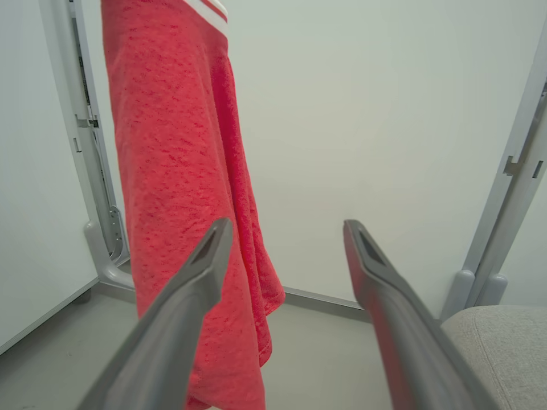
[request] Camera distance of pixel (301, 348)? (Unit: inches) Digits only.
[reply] 27.9
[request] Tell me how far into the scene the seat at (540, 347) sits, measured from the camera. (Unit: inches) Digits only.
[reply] 11.4
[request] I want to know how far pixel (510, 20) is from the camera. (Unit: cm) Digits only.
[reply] 46.6
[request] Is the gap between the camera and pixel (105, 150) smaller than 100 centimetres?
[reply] Yep.
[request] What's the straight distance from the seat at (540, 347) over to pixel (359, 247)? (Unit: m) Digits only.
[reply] 0.375
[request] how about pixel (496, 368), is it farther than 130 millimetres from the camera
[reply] Yep.
